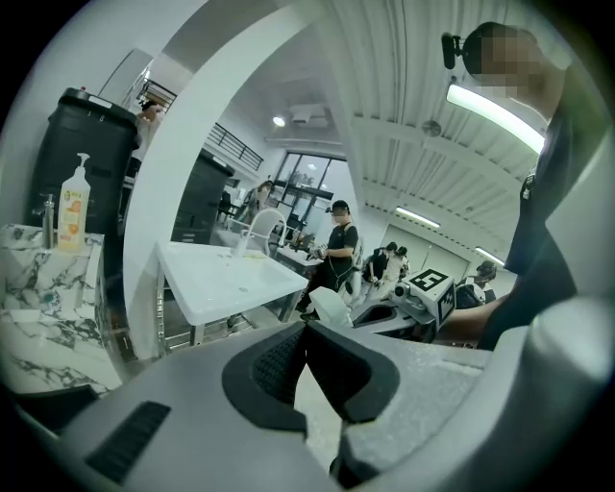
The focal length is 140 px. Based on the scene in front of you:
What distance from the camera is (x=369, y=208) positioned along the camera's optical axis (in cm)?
496.9

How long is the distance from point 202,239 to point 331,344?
1.272m

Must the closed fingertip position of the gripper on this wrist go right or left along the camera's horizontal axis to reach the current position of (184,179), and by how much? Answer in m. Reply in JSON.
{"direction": "left", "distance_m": 0.549}

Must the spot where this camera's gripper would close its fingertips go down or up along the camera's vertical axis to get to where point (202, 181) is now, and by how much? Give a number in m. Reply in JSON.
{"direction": "up", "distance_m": 0.493}

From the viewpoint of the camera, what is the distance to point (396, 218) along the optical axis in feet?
15.024

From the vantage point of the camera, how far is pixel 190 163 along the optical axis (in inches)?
18.86

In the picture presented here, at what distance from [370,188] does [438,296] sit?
12.616 feet

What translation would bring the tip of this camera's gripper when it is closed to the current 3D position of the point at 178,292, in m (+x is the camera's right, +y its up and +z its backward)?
(-0.388, -0.084, -0.219)

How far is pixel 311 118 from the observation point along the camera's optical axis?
419.2 cm

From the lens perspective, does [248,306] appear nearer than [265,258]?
Yes

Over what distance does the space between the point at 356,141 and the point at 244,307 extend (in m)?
2.670

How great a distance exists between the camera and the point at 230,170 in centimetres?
93.9

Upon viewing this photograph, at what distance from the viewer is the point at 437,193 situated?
2304 mm

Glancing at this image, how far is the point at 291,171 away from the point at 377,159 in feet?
16.335

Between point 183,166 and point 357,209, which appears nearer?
point 183,166

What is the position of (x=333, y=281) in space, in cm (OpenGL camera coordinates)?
(31.5, -43.6, -174.5)

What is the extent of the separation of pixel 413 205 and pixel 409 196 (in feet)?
1.091

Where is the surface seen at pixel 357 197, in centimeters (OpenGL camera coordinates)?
(149.1, 145.9, -411.7)

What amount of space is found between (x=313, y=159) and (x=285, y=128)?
6.109ft

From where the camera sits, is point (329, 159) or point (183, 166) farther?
point (329, 159)

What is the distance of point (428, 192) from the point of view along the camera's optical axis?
2.473 m

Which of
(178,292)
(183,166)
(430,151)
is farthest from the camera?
(430,151)

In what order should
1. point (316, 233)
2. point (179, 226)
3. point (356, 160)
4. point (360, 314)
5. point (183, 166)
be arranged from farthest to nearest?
1. point (316, 233)
2. point (356, 160)
3. point (179, 226)
4. point (183, 166)
5. point (360, 314)

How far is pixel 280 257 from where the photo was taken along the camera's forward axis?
167.3 cm

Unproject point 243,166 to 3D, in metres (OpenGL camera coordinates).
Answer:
(-2.928, 3.591, -5.777)

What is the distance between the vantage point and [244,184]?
20.540ft

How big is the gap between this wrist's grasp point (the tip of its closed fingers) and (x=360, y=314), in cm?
14.8
